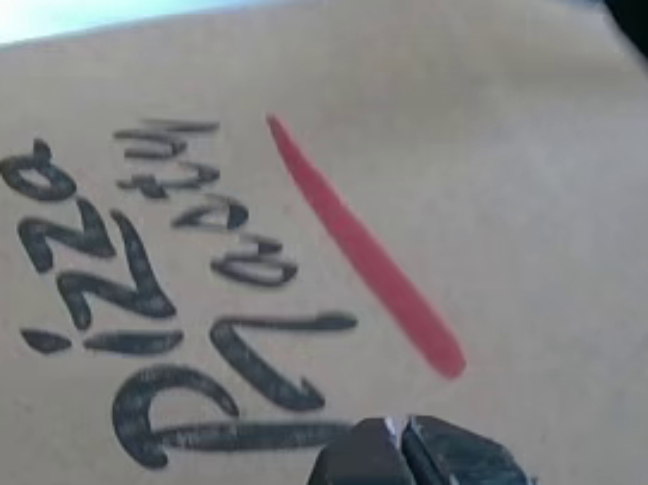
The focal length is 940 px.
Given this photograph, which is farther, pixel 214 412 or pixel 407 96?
pixel 407 96

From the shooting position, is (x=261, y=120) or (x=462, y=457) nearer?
(x=462, y=457)

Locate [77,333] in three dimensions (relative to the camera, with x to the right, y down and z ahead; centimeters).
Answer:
(-3.3, 1.2, 12.8)

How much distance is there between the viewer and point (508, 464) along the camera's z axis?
0.260 feet

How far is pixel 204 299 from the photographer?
0.132 metres

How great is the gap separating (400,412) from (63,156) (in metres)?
0.068

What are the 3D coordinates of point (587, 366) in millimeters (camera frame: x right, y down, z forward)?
(35, 16, 125)

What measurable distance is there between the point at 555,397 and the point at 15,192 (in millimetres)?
84

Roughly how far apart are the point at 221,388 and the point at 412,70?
2.88 inches

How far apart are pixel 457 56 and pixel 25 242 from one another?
0.082m

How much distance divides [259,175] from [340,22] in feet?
0.137

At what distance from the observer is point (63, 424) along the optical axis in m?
0.118

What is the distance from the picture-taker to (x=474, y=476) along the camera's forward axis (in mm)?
75

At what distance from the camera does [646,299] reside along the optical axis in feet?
0.442

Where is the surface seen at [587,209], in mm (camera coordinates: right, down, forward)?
(41, -5, 148)

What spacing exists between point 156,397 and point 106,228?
31 millimetres

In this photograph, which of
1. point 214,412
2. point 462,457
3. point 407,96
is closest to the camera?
point 462,457

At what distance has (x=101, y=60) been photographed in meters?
0.165

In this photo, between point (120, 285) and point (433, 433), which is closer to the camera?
point (433, 433)

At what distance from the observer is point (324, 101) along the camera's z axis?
0.529 ft

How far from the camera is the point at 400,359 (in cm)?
12.5

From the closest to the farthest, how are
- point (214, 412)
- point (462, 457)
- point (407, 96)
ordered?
point (462, 457)
point (214, 412)
point (407, 96)

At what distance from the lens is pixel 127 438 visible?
0.381 ft
